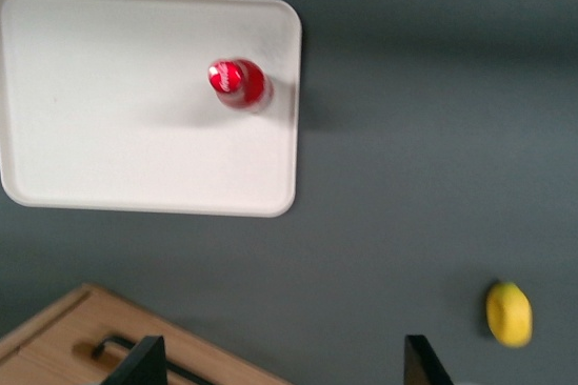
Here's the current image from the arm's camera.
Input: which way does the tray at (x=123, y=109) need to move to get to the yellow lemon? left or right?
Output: Right.
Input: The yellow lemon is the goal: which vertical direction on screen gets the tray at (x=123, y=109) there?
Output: Down.
